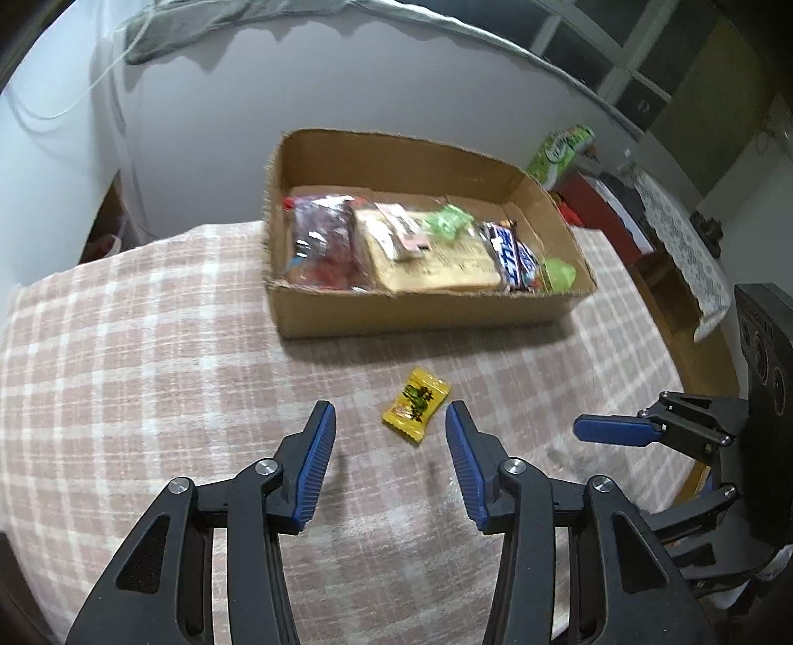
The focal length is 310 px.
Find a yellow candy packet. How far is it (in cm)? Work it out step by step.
Pixel: (417, 405)
Edge pixels: (399, 393), (433, 414)
Apparent span = √((433 - 399)² + (414 - 393)²) = 40 px
Physical span ≈ 2.6 cm
Depth = focal length × physical span / apparent span = 310 × 2.6 / 40 = 20.1 cm
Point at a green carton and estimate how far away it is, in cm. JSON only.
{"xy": [560, 149], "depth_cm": 67.0}
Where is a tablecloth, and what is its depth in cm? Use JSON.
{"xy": [149, 372], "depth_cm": 15.6}
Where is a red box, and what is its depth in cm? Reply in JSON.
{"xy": [595, 209], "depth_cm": 67.2}
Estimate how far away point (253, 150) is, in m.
0.523
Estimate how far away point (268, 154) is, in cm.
54.7
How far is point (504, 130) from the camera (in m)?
0.653
